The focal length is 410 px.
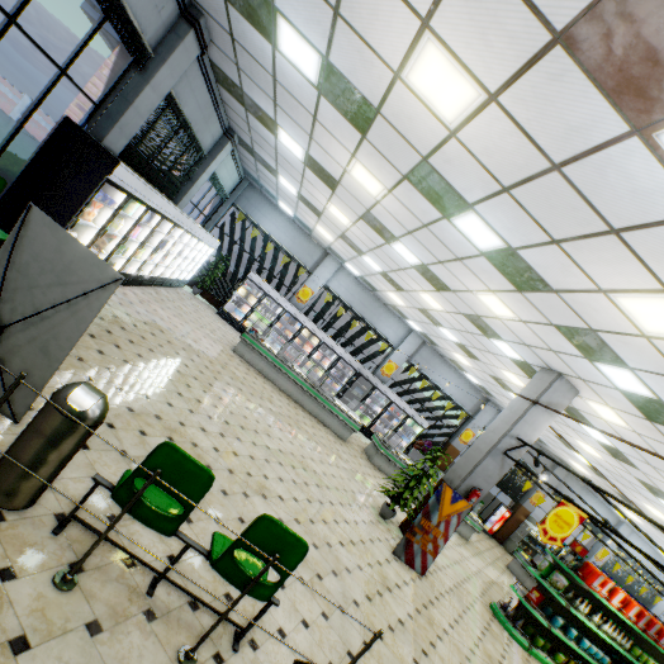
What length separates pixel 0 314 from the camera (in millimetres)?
3195

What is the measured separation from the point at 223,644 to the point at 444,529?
5.87 meters

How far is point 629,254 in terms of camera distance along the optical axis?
430cm

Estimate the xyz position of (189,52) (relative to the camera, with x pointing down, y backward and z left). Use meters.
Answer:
(-4.85, -7.28, 2.50)

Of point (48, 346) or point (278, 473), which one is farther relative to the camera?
point (278, 473)

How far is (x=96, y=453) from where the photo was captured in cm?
387

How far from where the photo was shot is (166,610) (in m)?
2.92

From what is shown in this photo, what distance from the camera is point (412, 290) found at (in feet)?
40.6

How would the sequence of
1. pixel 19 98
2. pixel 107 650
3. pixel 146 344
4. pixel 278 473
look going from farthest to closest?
pixel 19 98 > pixel 146 344 > pixel 278 473 > pixel 107 650

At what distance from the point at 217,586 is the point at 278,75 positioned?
7.21 meters

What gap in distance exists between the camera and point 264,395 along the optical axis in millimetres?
10708

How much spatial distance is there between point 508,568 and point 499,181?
16357 mm

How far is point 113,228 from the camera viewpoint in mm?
7491

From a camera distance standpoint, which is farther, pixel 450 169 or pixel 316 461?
pixel 316 461

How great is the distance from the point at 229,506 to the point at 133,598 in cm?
203

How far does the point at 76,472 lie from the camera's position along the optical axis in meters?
3.46

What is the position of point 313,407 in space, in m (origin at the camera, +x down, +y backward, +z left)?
(2.51, -13.17, 0.63)

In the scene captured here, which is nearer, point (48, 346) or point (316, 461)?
point (48, 346)

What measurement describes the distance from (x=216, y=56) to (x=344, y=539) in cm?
918

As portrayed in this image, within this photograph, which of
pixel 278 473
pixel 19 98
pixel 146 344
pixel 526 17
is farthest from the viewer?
pixel 19 98

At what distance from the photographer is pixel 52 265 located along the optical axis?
3.12m

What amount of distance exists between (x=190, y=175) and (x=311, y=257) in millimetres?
7056

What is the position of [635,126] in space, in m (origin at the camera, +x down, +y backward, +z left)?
(-1.50, -3.14, -2.22)
